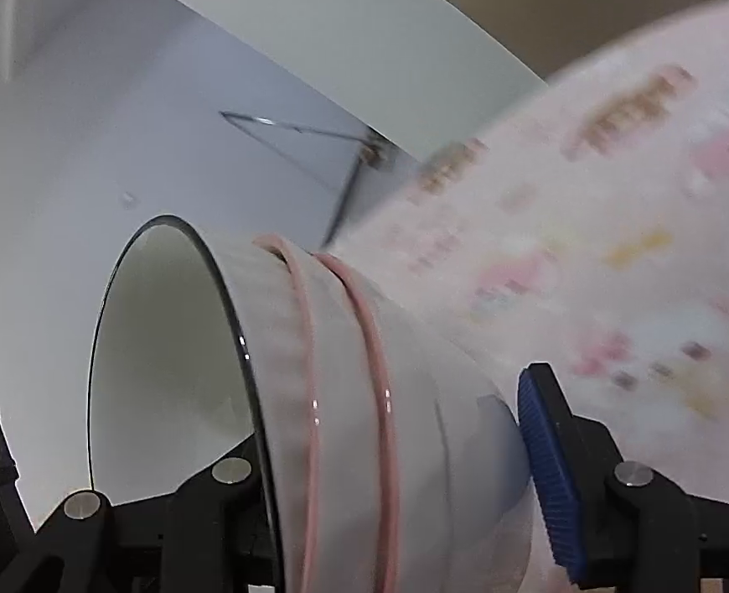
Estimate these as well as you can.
- the point at (311,127) vs the point at (321,61) nearer: The point at (321,61).
- the point at (11,205) observed depth: 2.30 m.
- sensor-to-point at (200,350) distance: 0.14 m.
- distance from the point at (321,61) to the point at (11,205): 1.88 m.
- the point at (293,138) range from camera: 3.40 m.
- camera-to-point at (291,334) distance: 0.08 m.
